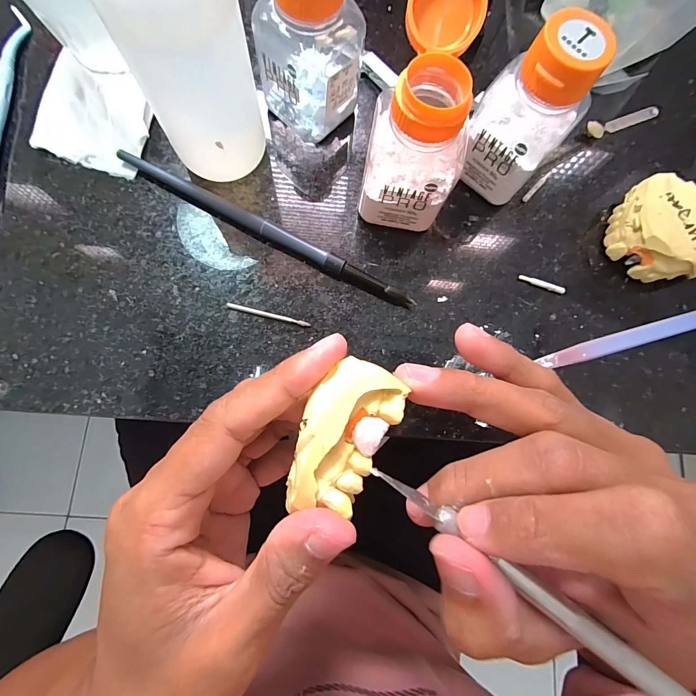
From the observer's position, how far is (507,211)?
0.643ft

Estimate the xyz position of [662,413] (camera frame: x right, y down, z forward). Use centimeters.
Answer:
(16.6, 3.5, 18.2)

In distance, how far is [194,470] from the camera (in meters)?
0.10

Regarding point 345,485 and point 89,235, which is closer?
point 345,485

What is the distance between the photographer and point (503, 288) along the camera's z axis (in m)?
0.19

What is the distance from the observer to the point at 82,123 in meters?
0.18

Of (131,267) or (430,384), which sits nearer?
(430,384)

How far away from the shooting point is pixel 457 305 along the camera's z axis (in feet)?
0.60

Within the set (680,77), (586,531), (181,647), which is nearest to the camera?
(586,531)

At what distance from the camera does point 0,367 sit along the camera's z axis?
6.26 inches

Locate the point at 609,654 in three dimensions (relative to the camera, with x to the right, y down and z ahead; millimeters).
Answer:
(77, 91, 102)

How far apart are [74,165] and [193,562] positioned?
0.20 meters

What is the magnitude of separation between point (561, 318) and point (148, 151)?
240 mm

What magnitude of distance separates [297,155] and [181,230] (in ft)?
0.25

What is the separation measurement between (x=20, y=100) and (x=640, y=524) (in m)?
0.32

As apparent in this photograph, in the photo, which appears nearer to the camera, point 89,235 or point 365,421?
point 365,421

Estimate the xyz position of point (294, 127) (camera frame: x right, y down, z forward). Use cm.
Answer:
(-3.0, -12.4, 19.3)

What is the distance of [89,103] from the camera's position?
18.5cm

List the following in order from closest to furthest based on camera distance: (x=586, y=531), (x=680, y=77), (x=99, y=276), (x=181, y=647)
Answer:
(x=586, y=531) → (x=181, y=647) → (x=99, y=276) → (x=680, y=77)

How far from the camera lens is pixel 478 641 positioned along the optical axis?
0.306 feet

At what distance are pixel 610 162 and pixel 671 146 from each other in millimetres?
46

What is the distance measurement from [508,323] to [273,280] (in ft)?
0.42

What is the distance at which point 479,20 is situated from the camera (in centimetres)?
13.0
